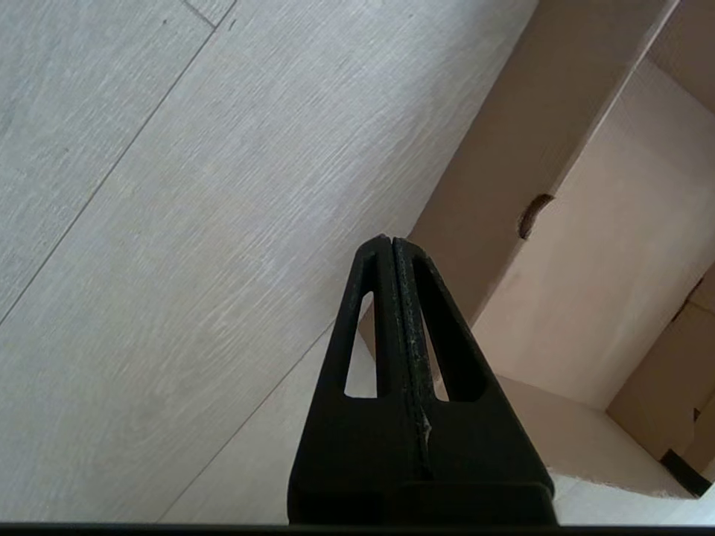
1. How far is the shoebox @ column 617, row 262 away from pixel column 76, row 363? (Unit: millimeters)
443 mm.
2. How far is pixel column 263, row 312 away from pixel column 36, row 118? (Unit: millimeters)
190 mm.
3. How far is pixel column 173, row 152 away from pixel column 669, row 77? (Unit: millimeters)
340 mm.
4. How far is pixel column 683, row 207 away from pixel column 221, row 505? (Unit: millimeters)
498 mm.
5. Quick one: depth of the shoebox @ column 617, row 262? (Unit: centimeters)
40.9 cm.
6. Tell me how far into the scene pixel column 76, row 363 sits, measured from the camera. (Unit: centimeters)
36.0 cm.
